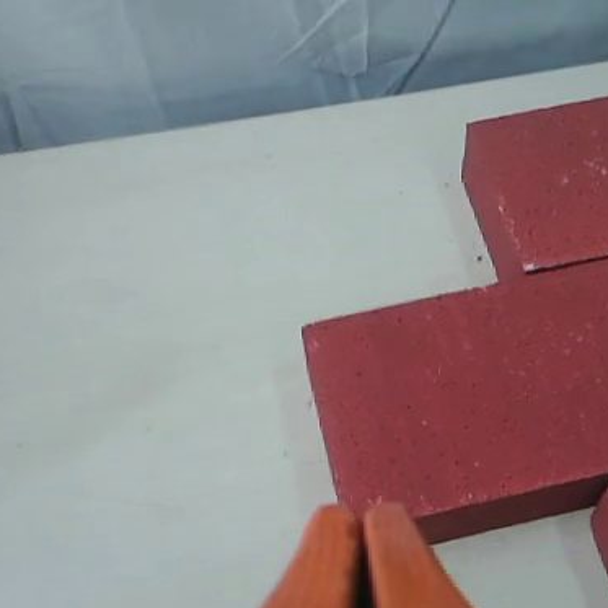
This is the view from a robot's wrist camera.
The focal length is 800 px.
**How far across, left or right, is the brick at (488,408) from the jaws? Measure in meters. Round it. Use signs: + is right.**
0.07

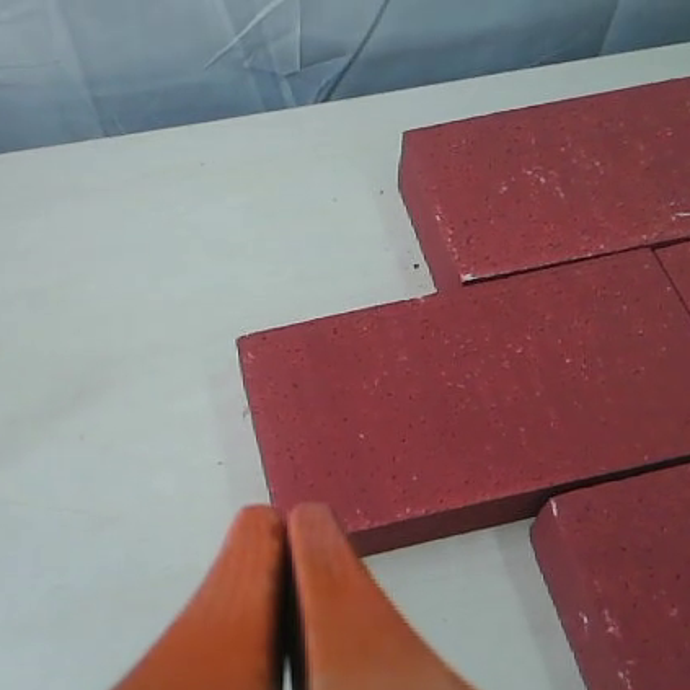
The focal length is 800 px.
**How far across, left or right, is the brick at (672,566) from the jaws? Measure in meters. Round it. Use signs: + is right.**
0.18

